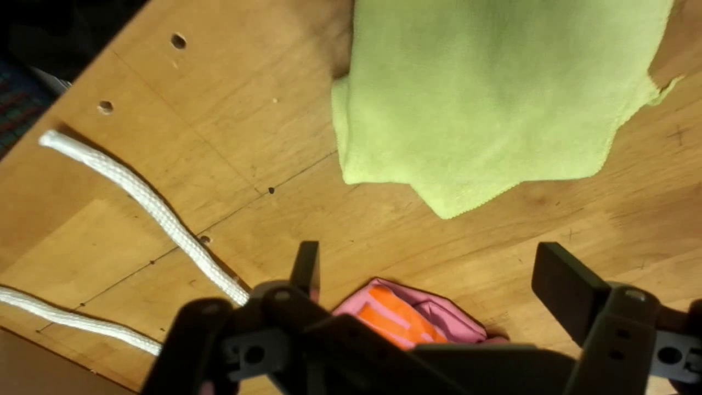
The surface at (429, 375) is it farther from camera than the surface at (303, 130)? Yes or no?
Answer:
no
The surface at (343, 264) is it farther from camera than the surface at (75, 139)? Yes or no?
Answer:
yes
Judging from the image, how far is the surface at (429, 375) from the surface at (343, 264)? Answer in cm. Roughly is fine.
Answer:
approx 30 cm
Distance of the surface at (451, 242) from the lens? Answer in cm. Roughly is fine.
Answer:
Maybe 34 cm.
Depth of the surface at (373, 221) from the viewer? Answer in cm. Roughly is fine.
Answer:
About 33 cm from the camera.
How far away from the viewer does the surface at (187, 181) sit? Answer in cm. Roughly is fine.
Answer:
Estimated at 33 cm.
